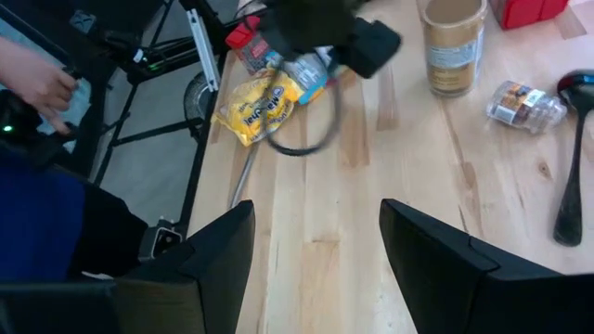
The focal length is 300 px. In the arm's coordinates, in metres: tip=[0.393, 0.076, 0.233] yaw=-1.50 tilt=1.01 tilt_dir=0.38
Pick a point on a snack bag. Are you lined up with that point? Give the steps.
Snack bag: at (238, 115)
Going straight down, the gripper lands at: (416, 306)
Offset right in the image ≈ -0.194 m
Offset up in the image ≈ 0.268 m
Image right, in the arm's axes = (cos(yaw), sin(yaw)) = (cos(-1.50), sin(-1.50)) = (0.071, -0.997)
Image up, in the arm's axes = (-sin(yaw), cos(yaw)) = (0.997, 0.071)
Move = offset right × image right + offset up × image up = -0.194 × (0.071, -0.997) + 0.268 × (0.997, 0.071) = (0.253, 0.212) m
New position = tip + move = (0.393, 0.076) + (0.253, 0.212) = (0.646, 0.288) m
Distance to move = √(0.253² + 0.212²) = 0.330 m
Lined up (within 0.02 m)? 0.330 ≥ 0.02, so no
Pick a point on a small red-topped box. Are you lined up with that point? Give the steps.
Small red-topped box: at (518, 13)
Going straight down, the gripper lands at: (416, 306)
Offset right in the image ≈ 0.191 m
Offset up in the image ≈ 0.317 m
Image right, in the arm's axes = (cos(yaw), sin(yaw)) = (cos(-1.50), sin(-1.50)) = (0.071, -0.997)
Image up, in the arm's axes = (-sin(yaw), cos(yaw)) = (0.997, 0.071)
Move = offset right × image right + offset up × image up = 0.191 × (0.071, -0.997) + 0.317 × (0.997, 0.071) = (0.330, -0.168) m
New position = tip + move = (0.393, 0.076) + (0.330, -0.168) = (0.723, -0.092) m
Distance to move = √(0.330² + (-0.168)²) = 0.370 m
Lined up (within 0.02 m)? 0.370 ≥ 0.02, so no
